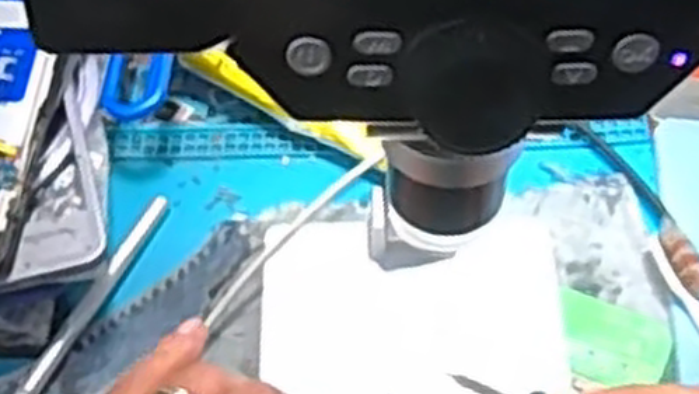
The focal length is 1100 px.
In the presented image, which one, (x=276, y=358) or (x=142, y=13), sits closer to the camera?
(x=142, y=13)

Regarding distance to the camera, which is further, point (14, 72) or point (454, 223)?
point (14, 72)

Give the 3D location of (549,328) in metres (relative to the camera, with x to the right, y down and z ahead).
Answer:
(0.080, 0.053, 0.436)

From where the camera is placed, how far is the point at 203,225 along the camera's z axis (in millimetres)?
482

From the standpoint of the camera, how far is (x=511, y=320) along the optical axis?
1.448ft

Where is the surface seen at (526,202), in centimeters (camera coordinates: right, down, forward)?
(7.7, 0.2, 48.0)

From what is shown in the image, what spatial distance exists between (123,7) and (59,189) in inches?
9.70

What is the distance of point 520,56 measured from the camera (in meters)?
0.226

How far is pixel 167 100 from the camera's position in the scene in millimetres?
514

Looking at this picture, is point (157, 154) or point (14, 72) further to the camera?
point (157, 154)

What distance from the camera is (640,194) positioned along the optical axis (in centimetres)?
47.7

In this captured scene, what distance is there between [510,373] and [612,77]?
21.7 centimetres

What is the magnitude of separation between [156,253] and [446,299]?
0.414ft

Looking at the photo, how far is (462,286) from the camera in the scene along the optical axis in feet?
1.479

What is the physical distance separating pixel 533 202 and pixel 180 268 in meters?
0.155

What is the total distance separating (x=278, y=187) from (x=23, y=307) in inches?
4.67

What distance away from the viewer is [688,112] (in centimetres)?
49.8

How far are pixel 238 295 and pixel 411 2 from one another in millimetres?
251

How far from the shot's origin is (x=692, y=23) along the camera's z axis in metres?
0.229

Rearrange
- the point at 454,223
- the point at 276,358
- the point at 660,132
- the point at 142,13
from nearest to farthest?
the point at 142,13, the point at 454,223, the point at 276,358, the point at 660,132

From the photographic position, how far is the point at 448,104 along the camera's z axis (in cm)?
22.6

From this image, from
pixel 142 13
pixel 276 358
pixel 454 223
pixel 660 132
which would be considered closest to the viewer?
pixel 142 13

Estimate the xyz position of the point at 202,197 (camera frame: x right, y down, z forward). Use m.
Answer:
(-0.065, 0.000, 0.491)
